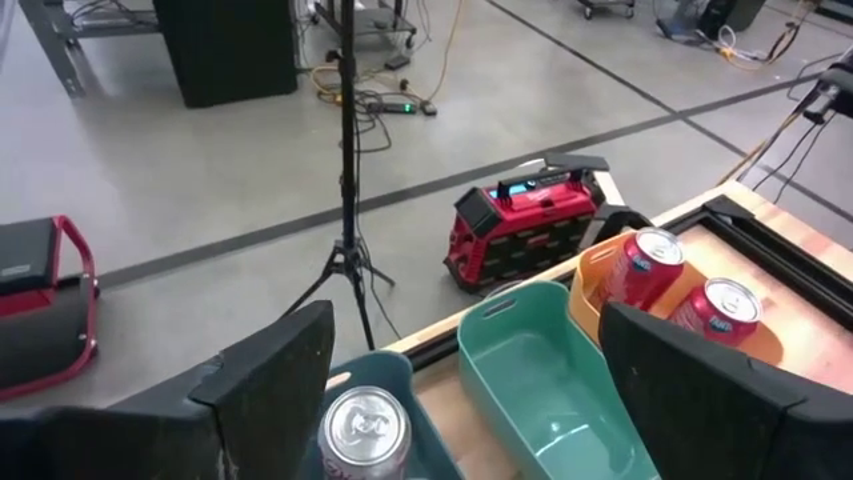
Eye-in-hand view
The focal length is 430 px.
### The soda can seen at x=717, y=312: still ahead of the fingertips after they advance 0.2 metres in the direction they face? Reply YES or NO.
YES

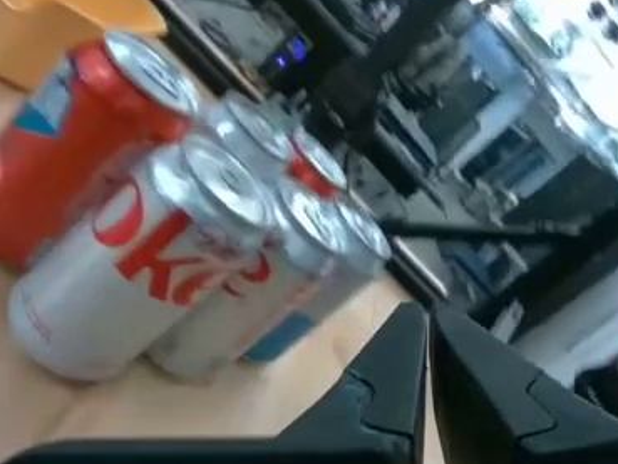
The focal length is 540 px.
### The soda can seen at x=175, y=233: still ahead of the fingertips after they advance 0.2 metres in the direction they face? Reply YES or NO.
NO

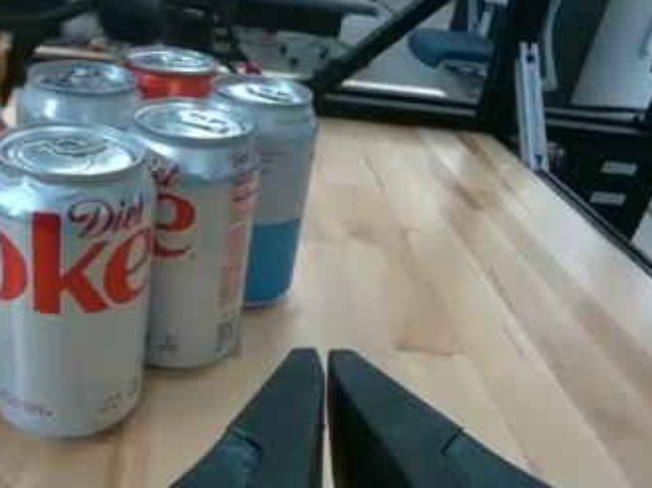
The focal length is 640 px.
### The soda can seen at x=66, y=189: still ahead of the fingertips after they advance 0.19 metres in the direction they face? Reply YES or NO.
NO

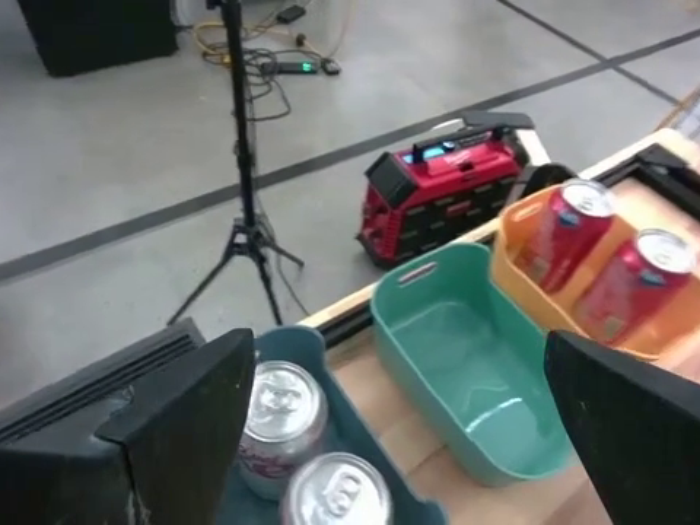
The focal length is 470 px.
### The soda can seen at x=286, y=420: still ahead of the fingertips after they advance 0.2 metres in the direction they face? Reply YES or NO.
NO

